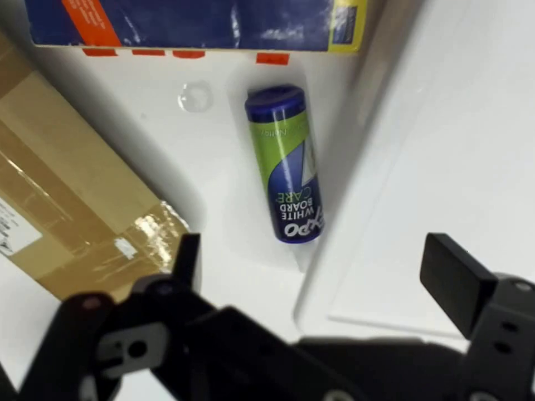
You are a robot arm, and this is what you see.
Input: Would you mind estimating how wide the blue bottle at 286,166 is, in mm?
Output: 51 millimetres.
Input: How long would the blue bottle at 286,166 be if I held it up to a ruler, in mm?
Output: 153 millimetres.
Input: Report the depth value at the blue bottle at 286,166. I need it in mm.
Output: 363 millimetres.
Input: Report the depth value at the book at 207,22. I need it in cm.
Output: 29.6 centimetres.
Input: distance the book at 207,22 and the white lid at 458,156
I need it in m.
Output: 0.196 metres.
